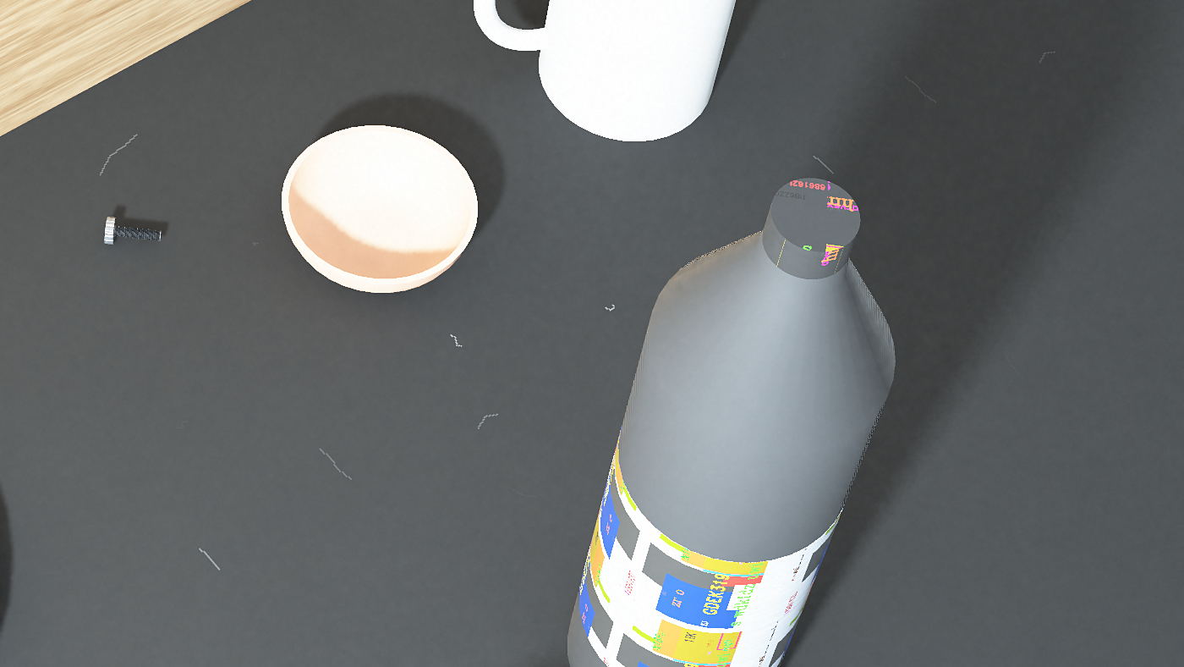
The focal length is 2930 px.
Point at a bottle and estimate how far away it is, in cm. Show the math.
Location: (737, 446)
Opposite edges: (628, 404), (858, 466)
Size in the image = √((858 - 628)² + (466 - 404)²) = 238 px
Physical size ≈ 8.5 cm
Depth = focal length · physical size / size in the image = 2930 · 8.5 / 238 = 104.6 cm
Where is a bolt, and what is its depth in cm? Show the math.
Location: (128, 232)
Opposite edges: (105, 230), (161, 230)
Size in the image = 161 - 105 = 56 px
Physical size ≈ 2.4 cm
Depth = focal length · physical size / size in the image = 2930 · 2.4 / 56 = 125.6 cm
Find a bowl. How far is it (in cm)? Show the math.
Location: (379, 208)
Opposite edges: (282, 209), (477, 209)
Size in the image = 477 - 282 = 195 px
Physical size ≈ 8.6 cm
Depth = focal length · physical size / size in the image = 2930 · 8.6 / 195 = 129.2 cm
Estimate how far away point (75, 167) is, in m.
1.318
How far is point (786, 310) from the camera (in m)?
0.980
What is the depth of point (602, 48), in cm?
131.9
